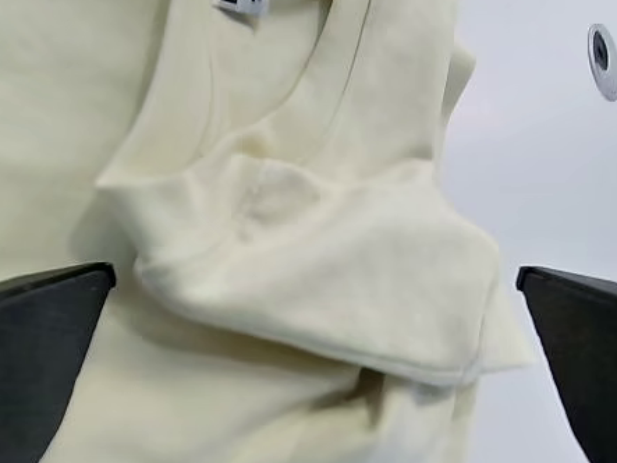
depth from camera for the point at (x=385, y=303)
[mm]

approximately 116 mm

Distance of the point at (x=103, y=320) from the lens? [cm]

approximately 9.9 cm

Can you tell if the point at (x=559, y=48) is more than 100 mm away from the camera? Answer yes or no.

yes

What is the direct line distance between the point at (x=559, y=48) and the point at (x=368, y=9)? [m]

approximately 0.203 m

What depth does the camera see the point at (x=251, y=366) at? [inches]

approximately 4.3 in

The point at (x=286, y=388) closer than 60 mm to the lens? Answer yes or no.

no

